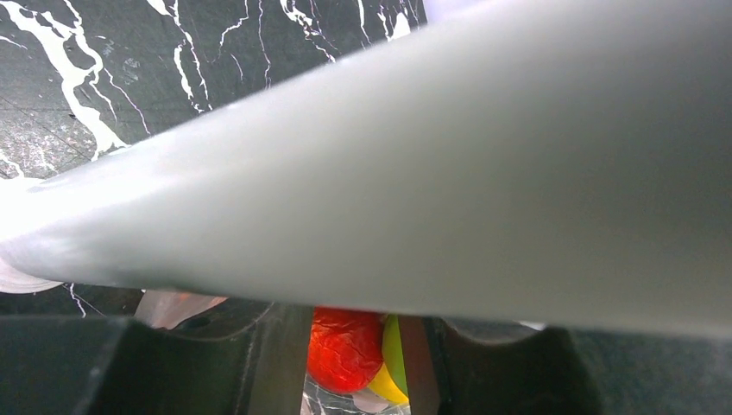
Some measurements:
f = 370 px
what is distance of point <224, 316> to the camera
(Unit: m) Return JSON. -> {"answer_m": 0.079}
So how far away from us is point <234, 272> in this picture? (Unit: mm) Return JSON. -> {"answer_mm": 49}
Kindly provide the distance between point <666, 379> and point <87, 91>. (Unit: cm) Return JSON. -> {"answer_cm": 20.8}
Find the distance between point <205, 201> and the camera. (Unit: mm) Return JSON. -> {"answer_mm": 43}
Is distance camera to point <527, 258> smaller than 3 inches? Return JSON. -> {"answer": true}
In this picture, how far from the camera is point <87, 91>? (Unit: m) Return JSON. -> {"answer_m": 0.163}
